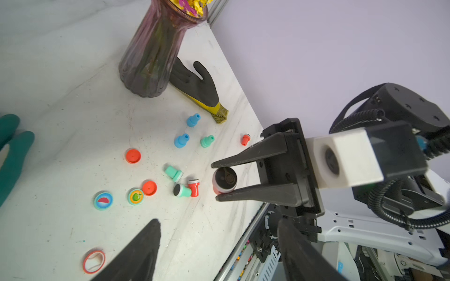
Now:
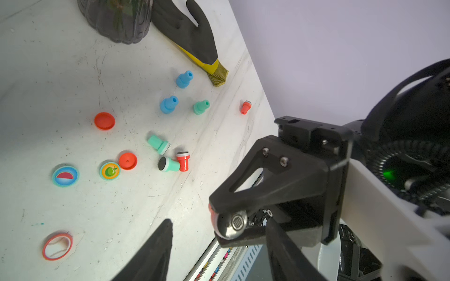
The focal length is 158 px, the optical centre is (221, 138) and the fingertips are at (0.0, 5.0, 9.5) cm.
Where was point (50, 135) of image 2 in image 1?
[95, 168]
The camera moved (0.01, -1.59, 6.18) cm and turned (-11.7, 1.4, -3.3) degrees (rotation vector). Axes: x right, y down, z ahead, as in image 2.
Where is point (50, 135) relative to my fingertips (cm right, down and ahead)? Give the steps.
In image 1: (95, 168)
Lens distortion: small
With the camera's turn undone = (95, 168) rotated by (11.7, -1.4, 3.3) degrees = (90, 128)
Shift in x = 90 - 50 = 40 px
Pixels from centre = 90 - 221 = -131 px
Depth = (focal length * move right - pixels from centre * move ahead) / shift = (158 * 0.01 - (-131) * 6.18) / 40 = (1.58 - (-809.58)) / 40 = 811.16 / 40 = 20.3 cm
Right of the camera = (x - centre x) * depth / focal length = (50 - 221) * 20.3 / 158 = -22.0 cm
Down from the camera = (y - centre y) * depth / focal length = (135 - 138) * 20.3 / 158 = -0.4 cm
Offset = (right, down, depth) - fingertips = (-22.0, -0.4, 20.3) - (0.0, 5.0, 9.5) = (-22.0, -5.4, 10.8) cm
Between the fingers? no
